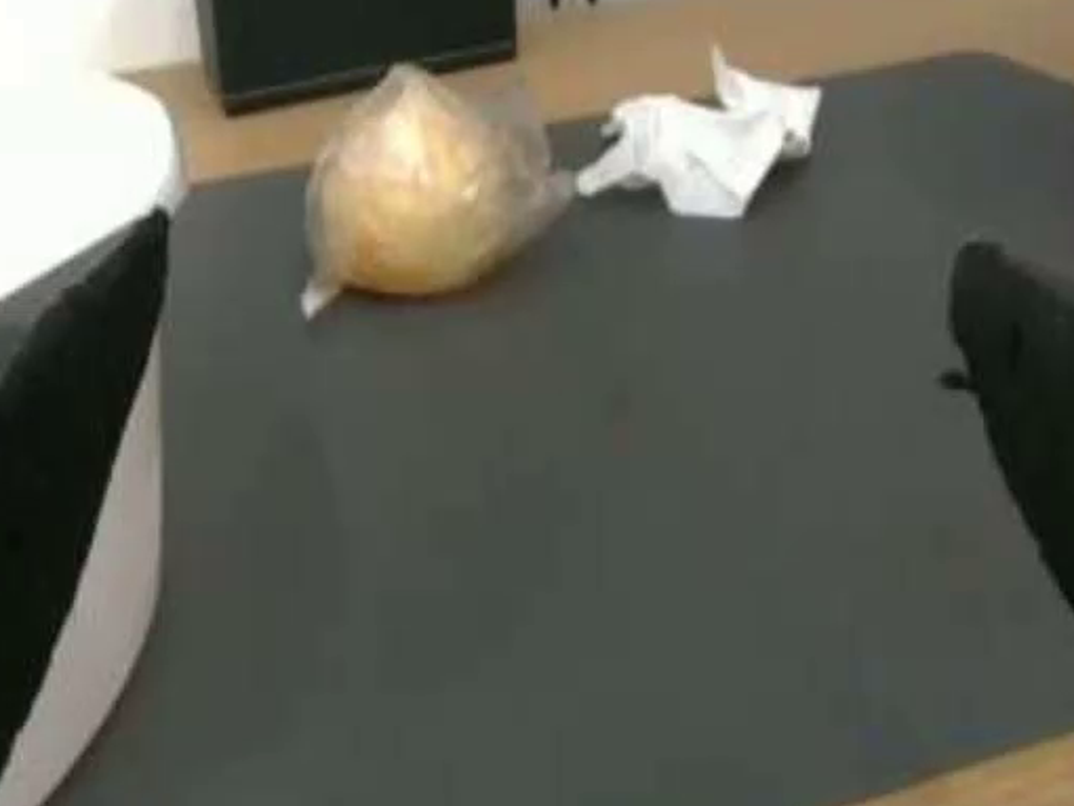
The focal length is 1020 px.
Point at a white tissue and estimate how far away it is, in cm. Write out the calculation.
Pixel: (706, 158)
Endpoints: (610, 116), (807, 153)
Span in the image = sqrt((807 - 610)^2 + (153 - 116)^2) = 200 px
Actual span: about 9.3 cm
Depth = focal length * actual span / span in the image = 1020 * 9.3 / 200 = 47.4 cm
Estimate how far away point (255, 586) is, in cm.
27.4
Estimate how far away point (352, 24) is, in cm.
64.1
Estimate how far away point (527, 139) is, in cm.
41.2
